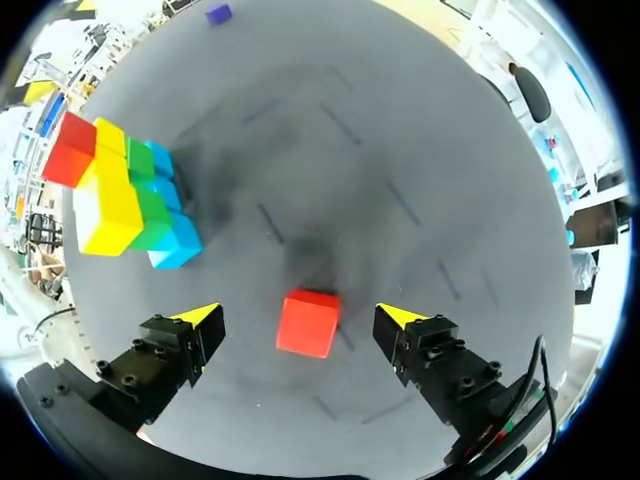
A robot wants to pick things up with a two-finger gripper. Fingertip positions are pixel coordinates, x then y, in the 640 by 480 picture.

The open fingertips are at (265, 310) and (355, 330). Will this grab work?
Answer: Yes

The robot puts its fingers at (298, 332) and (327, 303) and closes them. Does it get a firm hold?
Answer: No

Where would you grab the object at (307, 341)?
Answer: [[271, 307], [351, 325]]

